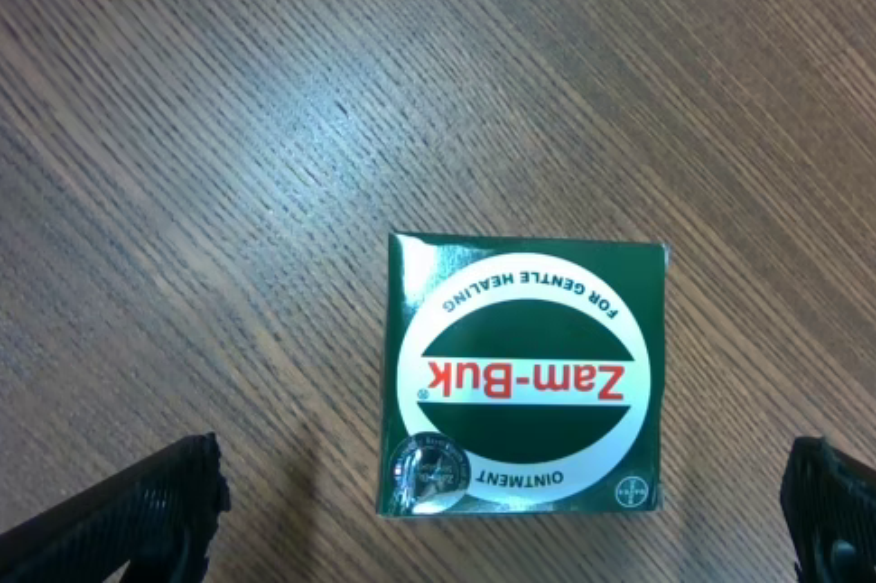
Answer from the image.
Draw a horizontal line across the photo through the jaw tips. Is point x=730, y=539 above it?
no
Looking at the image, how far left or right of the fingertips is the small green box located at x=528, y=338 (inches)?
right: 0.2
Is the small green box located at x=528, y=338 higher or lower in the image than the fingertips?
higher
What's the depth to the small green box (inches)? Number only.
5.2
